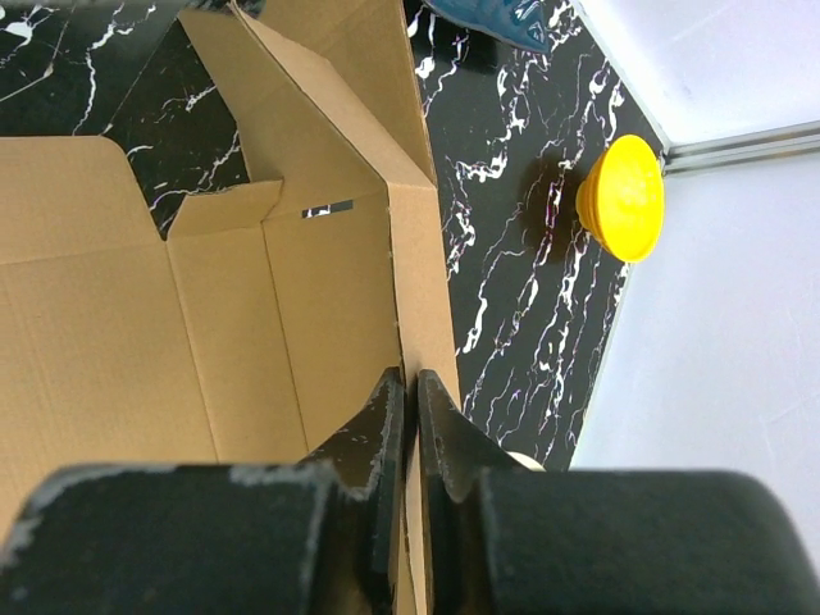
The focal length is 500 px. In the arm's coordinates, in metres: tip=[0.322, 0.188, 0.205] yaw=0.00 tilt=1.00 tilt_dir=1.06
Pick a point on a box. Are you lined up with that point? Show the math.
Box: at (226, 342)
Spot straight below the gripper: (218, 336)
Offset right in the picture: about 0.004 m
Offset up in the picture: about -0.004 m
Picture right, in the arm's axes = (cos(yaw), sin(yaw)) = (cos(0.00), sin(0.00)) = (1.000, 0.000)
Picture up, in the arm's axes = (-sin(yaw), cos(yaw)) = (0.000, 1.000)
Move = offset right * picture right + offset up * picture up = 0.004 * (1.000, 0.000) + (-0.004) * (0.000, 1.000) = (0.004, -0.004) m
New position = tip + move = (0.322, 0.188) + (0.004, -0.004) = (0.326, 0.184) m
Length of the move = sqrt(0.004^2 + (-0.004)^2) = 0.006 m
Lined up (within 0.02 m)? 0.006 < 0.02, so yes
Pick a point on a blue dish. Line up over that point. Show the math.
Blue dish: at (514, 22)
Spot straight below the gripper: (218, 336)
Offset right in the picture: about 0.241 m
Offset up in the picture: about 0.253 m
Picture right, in the arm's axes = (cos(yaw), sin(yaw)) = (cos(0.00), sin(0.00)) = (1.000, 0.000)
Picture up, in the arm's axes = (-sin(yaw), cos(yaw)) = (0.000, 1.000)
Move = offset right * picture right + offset up * picture up = 0.241 * (1.000, 0.000) + 0.253 * (0.000, 1.000) = (0.241, 0.253) m
New position = tip + move = (0.322, 0.188) + (0.241, 0.253) = (0.563, 0.441) m
Length of the move = sqrt(0.241^2 + 0.253^2) = 0.349 m
Already lined up (within 0.02 m)? 0.349 >= 0.02, so no
